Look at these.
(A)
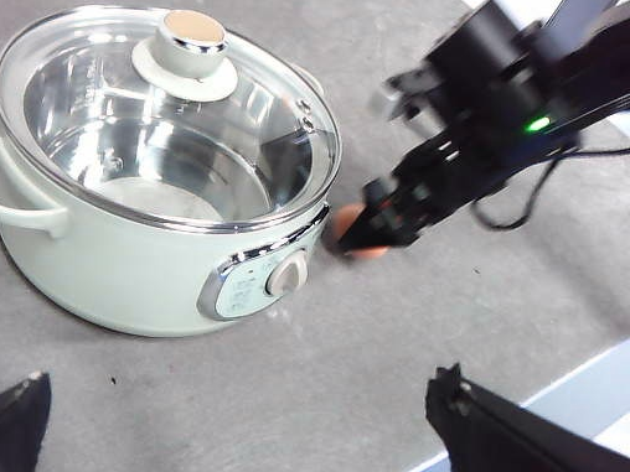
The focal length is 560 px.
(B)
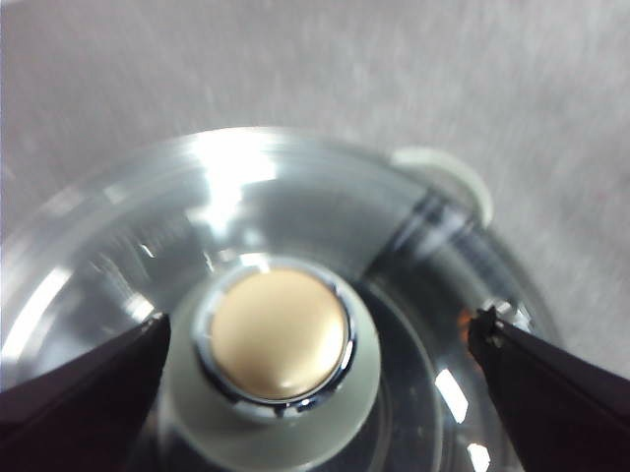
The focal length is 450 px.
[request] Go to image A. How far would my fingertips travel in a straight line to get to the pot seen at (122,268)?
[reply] I'd put it at 9.1 inches.
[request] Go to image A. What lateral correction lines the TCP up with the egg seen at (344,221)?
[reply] 3.8 inches right, more or less.
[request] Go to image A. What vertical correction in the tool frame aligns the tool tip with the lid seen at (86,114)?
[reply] Looks like 1.4 inches up.
